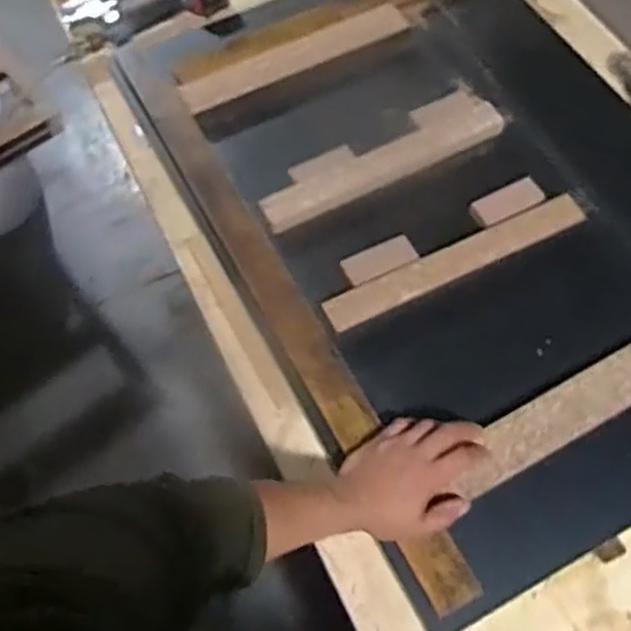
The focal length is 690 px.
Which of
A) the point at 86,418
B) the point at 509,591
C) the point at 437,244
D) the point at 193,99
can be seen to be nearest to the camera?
the point at 509,591

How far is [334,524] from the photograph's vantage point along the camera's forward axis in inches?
23.06

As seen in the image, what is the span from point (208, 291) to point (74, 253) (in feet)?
3.848

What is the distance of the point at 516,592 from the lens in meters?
0.637

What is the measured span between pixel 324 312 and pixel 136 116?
384mm

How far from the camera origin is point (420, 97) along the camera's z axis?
88.9cm

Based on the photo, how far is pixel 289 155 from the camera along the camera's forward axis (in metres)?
0.842

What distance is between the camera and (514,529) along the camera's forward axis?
0.657 m

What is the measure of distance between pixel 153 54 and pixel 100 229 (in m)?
0.992

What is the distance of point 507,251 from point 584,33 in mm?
393

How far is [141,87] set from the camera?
0.888 metres

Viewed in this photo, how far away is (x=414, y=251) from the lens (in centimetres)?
77.3

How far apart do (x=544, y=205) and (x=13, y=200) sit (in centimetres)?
148.4

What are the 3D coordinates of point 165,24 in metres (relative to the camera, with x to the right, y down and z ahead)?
(-0.207, -0.403, 0.962)

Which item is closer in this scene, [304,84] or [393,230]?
[393,230]

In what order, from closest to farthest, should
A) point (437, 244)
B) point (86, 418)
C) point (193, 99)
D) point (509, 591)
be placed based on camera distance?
point (509, 591) < point (437, 244) < point (193, 99) < point (86, 418)

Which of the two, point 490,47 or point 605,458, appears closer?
point 605,458

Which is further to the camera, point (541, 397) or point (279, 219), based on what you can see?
point (279, 219)

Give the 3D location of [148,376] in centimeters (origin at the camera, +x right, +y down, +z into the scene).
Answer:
(-41.1, 15.0, 168.9)

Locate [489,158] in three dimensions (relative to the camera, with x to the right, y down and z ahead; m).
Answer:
(0.207, -0.187, 0.834)

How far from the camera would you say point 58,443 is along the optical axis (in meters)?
1.590

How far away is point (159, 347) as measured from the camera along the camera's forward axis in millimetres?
1712

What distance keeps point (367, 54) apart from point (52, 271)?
3.894 ft
